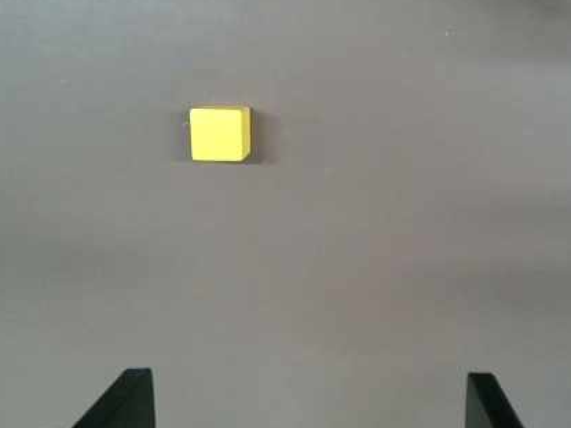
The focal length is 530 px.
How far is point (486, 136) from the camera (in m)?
0.562
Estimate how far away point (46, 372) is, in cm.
62.3
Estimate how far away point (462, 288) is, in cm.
60.2
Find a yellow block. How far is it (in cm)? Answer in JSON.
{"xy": [219, 128], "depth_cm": 50.6}
